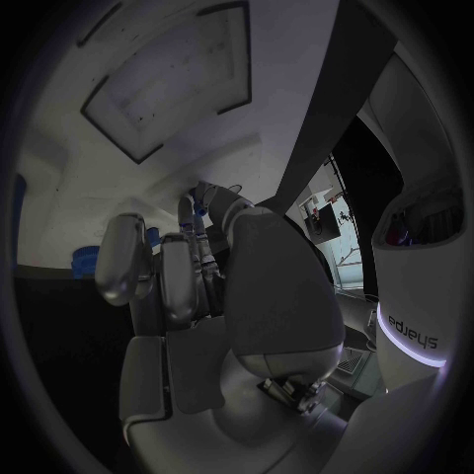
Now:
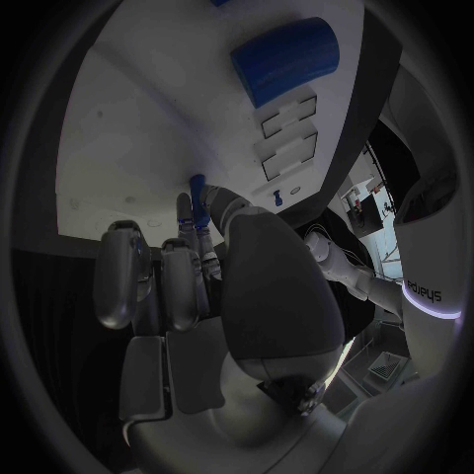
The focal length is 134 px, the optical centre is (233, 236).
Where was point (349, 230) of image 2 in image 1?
[306, 237]
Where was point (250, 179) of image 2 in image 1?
[128, 166]
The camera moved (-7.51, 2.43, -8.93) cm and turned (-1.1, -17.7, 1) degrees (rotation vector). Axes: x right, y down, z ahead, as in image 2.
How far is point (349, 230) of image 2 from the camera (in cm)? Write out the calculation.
Same point in image 1: (306, 237)
Lens distortion: too large to triangulate
Estimated depth ~ 130.3 cm
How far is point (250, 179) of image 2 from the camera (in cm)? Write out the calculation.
Same point in image 1: (128, 166)
Lens distortion: too large to triangulate
Estimated depth ~ 18.3 cm
